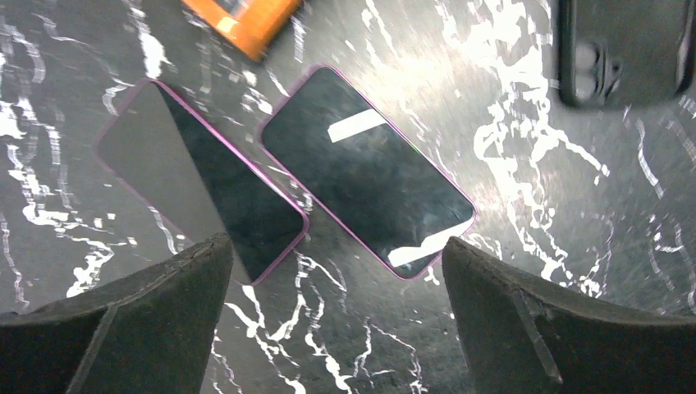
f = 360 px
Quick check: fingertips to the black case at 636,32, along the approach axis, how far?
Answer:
Approximately 0.138 meters
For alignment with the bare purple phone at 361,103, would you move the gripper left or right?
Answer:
Right
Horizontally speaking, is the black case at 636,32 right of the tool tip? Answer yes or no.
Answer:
Yes
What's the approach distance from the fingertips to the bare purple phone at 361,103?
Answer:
Approximately 0.118 meters
